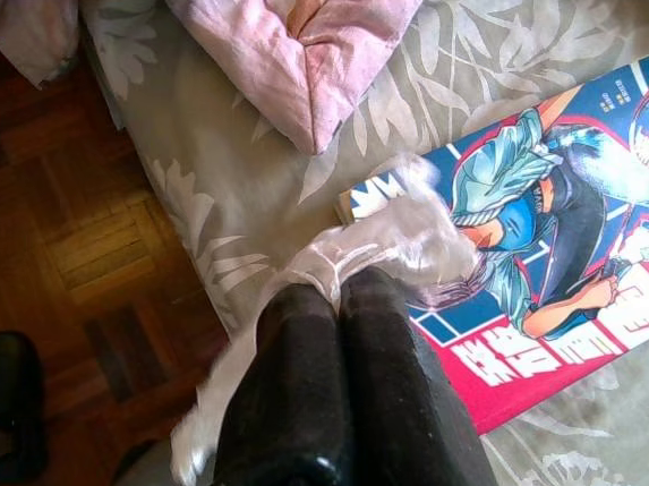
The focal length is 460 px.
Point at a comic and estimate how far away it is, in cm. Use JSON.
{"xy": [561, 192], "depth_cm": 26.1}
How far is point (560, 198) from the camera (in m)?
0.261
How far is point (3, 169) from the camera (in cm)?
67.2
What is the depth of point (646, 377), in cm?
27.2
